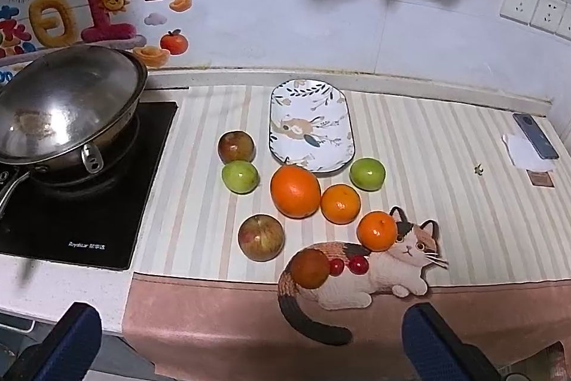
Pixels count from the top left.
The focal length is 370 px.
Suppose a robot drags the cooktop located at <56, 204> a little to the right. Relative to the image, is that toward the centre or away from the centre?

Toward the centre.

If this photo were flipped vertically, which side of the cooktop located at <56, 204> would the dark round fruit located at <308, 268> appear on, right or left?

Right.

